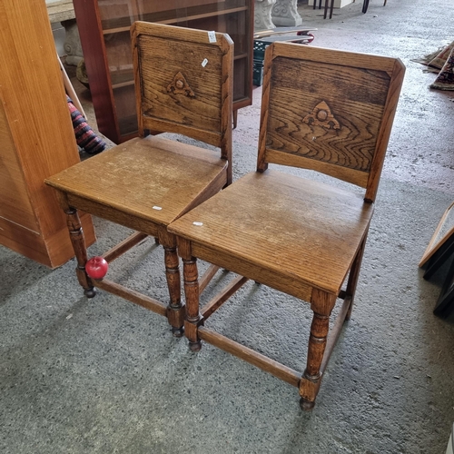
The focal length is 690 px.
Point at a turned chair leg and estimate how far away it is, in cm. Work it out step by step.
Position in the image: (316, 348)
Edge pixels: (306, 409), (324, 292)
Span in the image = sqrt((324 - 306)^2 + (409 - 292)^2) = 118 px
Actual span ≈ 32.1 cm
Depth = focal length * actual span / span in the image = 690 * 32.1 / 118 = 187.7 cm
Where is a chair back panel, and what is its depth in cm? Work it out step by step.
Position in the image: (329, 110)
Edge pixels: (263, 84), (389, 133)
Span in the image = sqrt((389 - 263)^2 + (133 - 84)^2) = 135 px
Actual span ≈ 37.8 cm
Depth = focal length * actual span / span in the image = 690 * 37.8 / 135 = 193.2 cm
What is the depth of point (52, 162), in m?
2.41
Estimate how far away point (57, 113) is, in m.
2.36
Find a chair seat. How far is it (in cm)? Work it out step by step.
Position in the image: (281, 231)
Edge pixels: (172, 224), (362, 237)
Span in the image = sqrt((362 - 172)^2 + (237 - 224)^2) = 190 px
Actual span ≈ 52.7 cm
Depth = focal length * actual span / span in the image = 690 * 52.7 / 190 = 191.4 cm
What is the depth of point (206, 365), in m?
2.14
